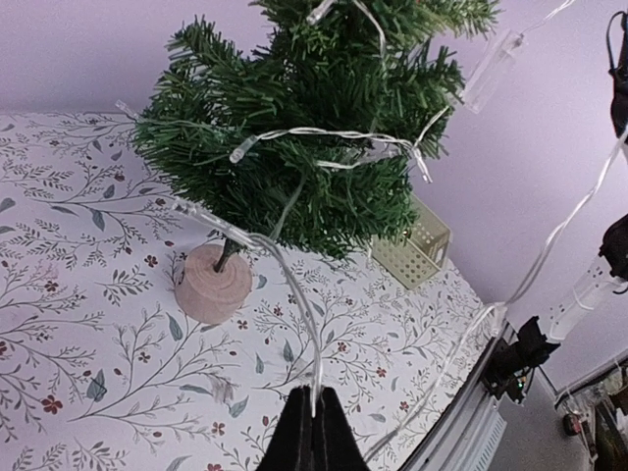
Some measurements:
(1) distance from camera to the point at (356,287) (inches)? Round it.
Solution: Approximately 22 inches
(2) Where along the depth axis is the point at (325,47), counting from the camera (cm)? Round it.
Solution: Approximately 17 centimetres
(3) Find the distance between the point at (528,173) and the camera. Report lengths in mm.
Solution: Approximately 718 millimetres
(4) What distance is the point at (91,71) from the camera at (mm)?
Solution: Approximately 439 millimetres
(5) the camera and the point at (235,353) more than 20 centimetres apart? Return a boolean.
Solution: True
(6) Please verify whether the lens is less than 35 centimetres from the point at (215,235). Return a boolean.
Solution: False
